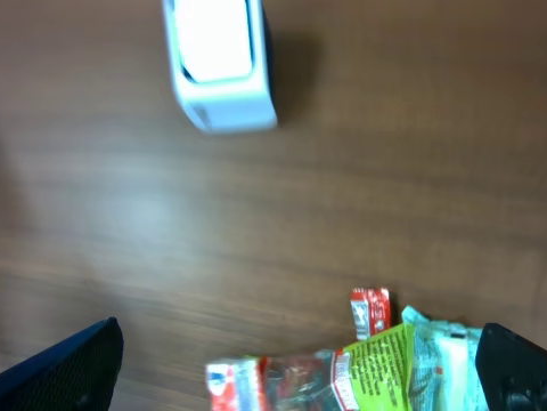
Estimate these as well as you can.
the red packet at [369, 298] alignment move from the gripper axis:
right by 62 mm; down by 143 mm
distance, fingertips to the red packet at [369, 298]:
250 mm
